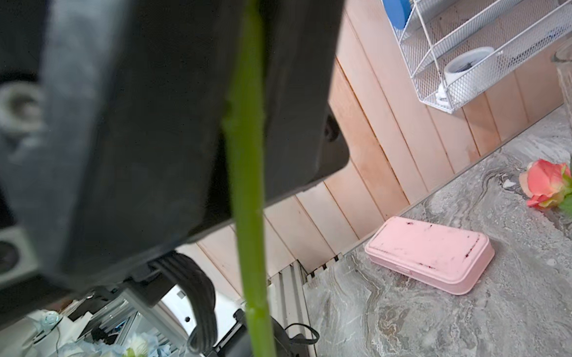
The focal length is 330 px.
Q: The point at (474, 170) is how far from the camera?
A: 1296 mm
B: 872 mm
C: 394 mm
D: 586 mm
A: D
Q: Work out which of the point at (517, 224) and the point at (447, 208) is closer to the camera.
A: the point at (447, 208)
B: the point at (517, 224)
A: B
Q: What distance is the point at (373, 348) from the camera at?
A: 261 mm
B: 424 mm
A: B
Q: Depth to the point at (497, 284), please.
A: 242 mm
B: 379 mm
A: B
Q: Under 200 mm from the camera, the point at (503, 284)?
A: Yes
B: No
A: B
